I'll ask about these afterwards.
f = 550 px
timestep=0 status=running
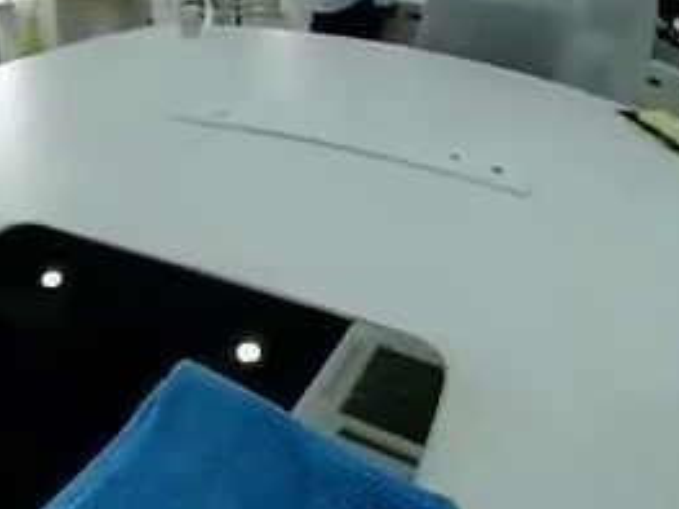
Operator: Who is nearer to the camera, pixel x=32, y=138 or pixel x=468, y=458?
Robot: pixel x=468, y=458
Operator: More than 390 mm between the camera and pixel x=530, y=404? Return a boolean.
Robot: False
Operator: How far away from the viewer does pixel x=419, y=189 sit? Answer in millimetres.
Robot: 370
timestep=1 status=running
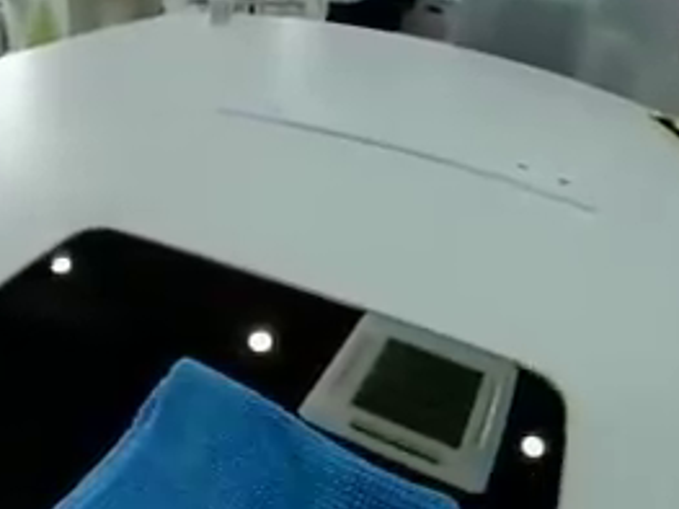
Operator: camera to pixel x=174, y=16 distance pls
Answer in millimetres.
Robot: 991
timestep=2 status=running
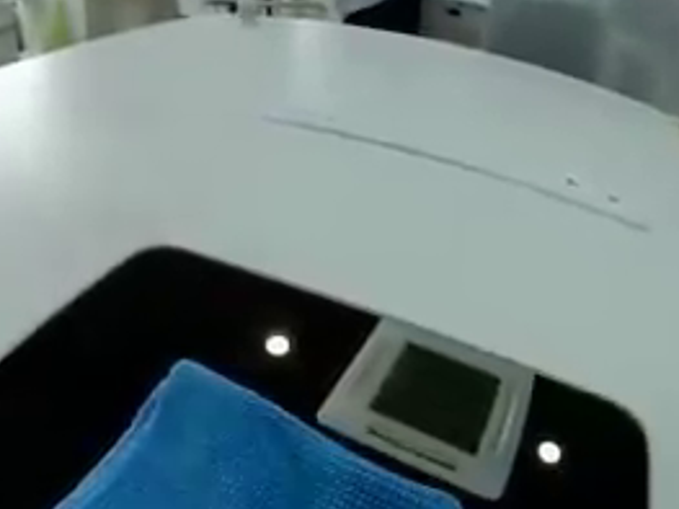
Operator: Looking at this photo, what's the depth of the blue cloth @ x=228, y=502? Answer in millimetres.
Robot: 118
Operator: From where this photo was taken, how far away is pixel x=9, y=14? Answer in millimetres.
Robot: 3825
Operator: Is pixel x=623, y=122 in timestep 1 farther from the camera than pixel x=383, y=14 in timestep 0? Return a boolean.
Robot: False
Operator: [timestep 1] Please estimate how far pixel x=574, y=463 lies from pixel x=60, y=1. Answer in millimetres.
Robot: 4522
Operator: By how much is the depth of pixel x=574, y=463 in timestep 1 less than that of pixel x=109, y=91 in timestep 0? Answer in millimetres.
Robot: 364
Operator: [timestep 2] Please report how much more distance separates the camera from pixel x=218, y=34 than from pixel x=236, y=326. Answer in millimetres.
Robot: 617
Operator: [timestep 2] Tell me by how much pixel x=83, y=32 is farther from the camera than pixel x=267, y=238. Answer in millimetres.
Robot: 3411
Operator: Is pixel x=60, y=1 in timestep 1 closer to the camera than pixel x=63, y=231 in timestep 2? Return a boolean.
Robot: False
